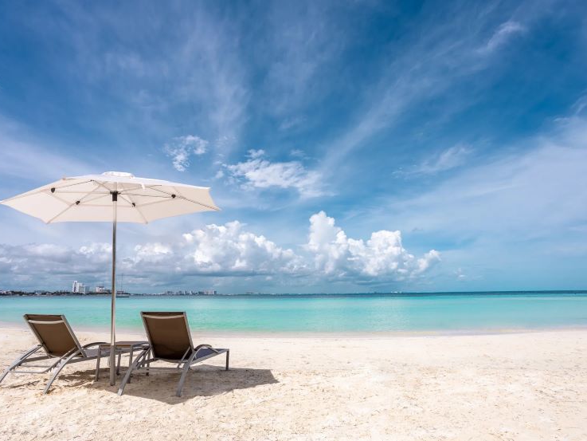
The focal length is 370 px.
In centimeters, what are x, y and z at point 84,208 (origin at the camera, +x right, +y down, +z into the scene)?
(-326, -18, 581)

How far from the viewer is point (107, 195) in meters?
5.51

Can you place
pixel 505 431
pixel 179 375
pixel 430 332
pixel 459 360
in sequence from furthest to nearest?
pixel 430 332 > pixel 459 360 > pixel 179 375 > pixel 505 431

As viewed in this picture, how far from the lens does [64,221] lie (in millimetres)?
5851

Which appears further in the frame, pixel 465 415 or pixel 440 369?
pixel 440 369

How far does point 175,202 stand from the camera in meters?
5.61

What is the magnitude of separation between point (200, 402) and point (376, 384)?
7.52 feet

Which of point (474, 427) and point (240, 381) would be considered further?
point (240, 381)

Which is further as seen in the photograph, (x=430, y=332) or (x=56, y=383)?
(x=430, y=332)

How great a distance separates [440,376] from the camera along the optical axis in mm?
5406

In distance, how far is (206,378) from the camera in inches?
207

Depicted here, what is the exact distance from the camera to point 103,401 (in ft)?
13.7

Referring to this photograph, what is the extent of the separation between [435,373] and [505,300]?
195 ft

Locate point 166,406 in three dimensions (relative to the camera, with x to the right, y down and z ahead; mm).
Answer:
(-1369, 2008, 4015)

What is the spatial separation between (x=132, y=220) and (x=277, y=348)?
4.45 meters

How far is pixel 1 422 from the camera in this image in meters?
3.58

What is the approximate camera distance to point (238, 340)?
395 inches

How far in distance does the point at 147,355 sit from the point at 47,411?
5.66 ft

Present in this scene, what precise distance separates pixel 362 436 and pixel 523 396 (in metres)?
2.35

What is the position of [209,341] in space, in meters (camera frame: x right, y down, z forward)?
(-2.30, 3.30, 10.12)

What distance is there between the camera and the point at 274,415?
380 centimetres

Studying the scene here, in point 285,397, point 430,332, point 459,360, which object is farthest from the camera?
point 430,332

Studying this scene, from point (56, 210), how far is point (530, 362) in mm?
8322
